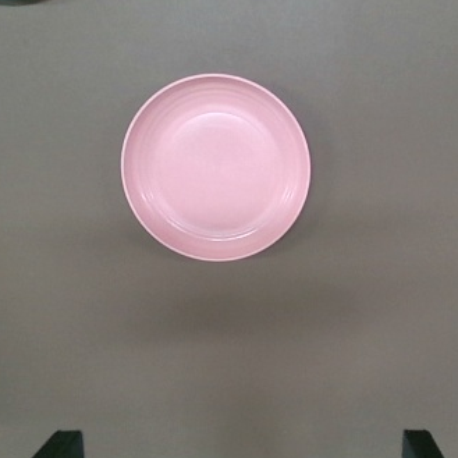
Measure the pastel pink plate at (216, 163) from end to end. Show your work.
Real size ≈ 19.7 cm
Edge pixels: (121, 167), (309, 167)
Apparent size = 309 - 121 = 188 px
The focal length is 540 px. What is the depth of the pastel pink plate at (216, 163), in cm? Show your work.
Depth = focal length × real size / apparent size = 540 × 19.7 / 188 = 56.6 cm
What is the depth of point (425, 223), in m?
0.617
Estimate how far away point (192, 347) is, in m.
0.647
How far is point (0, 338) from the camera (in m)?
0.633
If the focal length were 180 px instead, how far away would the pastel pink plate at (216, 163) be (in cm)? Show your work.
Depth = focal length × real size / apparent size = 180 × 19.7 / 188 = 18.9 cm
